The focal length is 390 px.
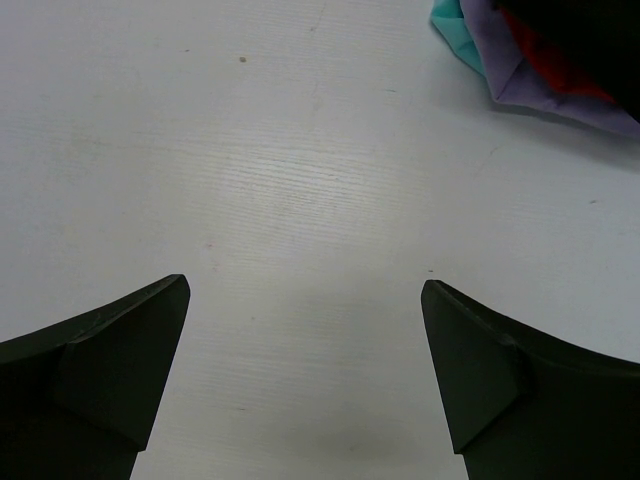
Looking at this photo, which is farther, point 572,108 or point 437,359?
point 572,108

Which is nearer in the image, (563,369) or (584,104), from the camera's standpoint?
(563,369)

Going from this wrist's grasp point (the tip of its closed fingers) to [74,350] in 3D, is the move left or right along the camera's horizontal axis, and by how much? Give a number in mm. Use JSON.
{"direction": "left", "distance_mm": 46}

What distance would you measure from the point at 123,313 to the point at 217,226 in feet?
0.870

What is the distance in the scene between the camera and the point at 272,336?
13.87 inches

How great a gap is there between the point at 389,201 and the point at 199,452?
0.928 feet

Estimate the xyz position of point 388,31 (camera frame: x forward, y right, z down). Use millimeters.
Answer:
(380, 67, -210)

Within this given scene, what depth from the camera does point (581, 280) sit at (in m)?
0.348

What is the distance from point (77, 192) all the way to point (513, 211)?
411 mm

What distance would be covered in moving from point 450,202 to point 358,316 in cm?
13.4

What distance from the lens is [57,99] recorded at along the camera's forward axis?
38.3 cm

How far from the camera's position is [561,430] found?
0.216 feet

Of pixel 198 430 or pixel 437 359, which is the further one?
pixel 198 430

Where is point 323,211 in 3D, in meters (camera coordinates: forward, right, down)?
(0.362, 0.003, -0.032)

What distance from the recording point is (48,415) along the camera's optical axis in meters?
0.075

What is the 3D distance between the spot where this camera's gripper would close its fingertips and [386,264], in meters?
0.216

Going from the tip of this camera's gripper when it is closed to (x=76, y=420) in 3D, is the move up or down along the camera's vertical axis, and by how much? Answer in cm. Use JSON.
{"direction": "down", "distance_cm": 2.1}

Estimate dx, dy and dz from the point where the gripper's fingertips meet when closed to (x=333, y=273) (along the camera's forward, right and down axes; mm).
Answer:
(207, 18, 8)

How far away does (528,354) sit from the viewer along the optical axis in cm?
7.8

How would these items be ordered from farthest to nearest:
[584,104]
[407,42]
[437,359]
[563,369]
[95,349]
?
[407,42] → [584,104] → [437,359] → [95,349] → [563,369]

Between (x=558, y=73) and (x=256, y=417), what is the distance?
37.9cm

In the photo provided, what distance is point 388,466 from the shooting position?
33.8cm

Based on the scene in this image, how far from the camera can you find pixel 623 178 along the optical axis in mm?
357

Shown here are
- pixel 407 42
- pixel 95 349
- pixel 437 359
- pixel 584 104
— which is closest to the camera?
pixel 95 349

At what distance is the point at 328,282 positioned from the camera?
1.166ft

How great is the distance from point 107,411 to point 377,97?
0.349m

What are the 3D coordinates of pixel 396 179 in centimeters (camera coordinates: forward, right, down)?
(36.4, 7.1, -6.2)
